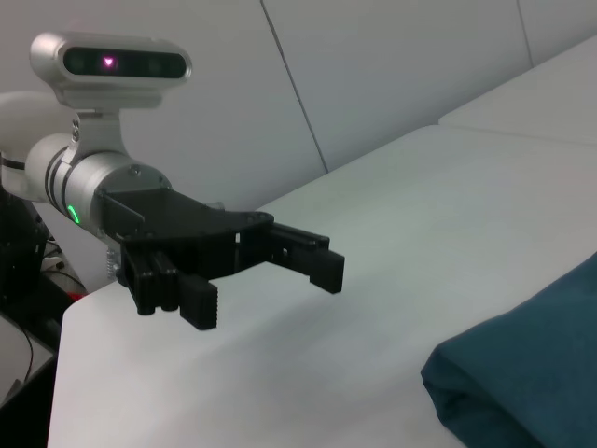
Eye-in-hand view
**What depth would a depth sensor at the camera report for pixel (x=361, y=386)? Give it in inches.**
approx. 15.2 inches

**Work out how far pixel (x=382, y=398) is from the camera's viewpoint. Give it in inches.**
approx. 14.5 inches

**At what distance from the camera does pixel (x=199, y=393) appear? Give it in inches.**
approx. 17.9 inches

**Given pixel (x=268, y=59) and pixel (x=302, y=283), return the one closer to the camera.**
pixel (x=302, y=283)

